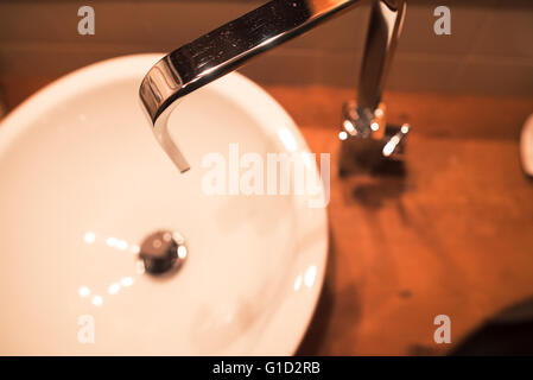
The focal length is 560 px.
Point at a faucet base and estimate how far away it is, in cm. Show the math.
Position in the image: (373, 153)
Edge pixels: (338, 163), (405, 145)
Apparent size = √((405 - 338)² + (163 - 145)²) = 69 px
Real size ≈ 9.0 cm
Depth = focal length × real size / apparent size = 560 × 9.0 / 69 = 73.0 cm
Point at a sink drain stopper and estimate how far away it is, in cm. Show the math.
Position in the image: (163, 252)
Edge pixels: (143, 261), (184, 240)
Apparent size = √((184 - 143)² + (261 - 240)²) = 46 px
Real size ≈ 5.8 cm
Depth = focal length × real size / apparent size = 560 × 5.8 / 46 = 70.6 cm
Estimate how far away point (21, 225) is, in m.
0.661
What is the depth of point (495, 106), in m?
0.793
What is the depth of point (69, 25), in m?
0.761
